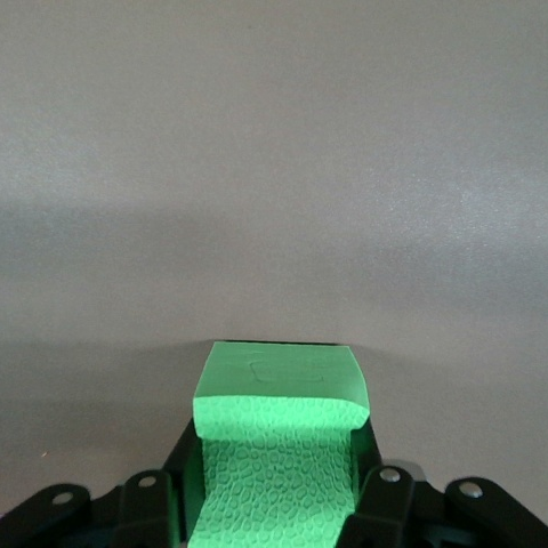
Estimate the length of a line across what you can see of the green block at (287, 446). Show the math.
Real size: about 4.6 cm
Endpoints: (203, 444), (349, 449)
Size in pixels = sqrt((349 - 203)^2 + (449 - 444)^2) = 146 px
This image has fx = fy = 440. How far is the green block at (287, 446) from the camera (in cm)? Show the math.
Distance from the camera = focal length * real size / size in pixels = 440 * 4.6 / 146 = 13.9 cm
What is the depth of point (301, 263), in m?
0.200
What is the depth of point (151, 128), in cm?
18.8
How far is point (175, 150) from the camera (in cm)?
18.9
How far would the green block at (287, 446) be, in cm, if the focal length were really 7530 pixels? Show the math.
Distance from the camera = focal length * real size / size in pixels = 7530 * 4.6 / 146 = 237.2 cm
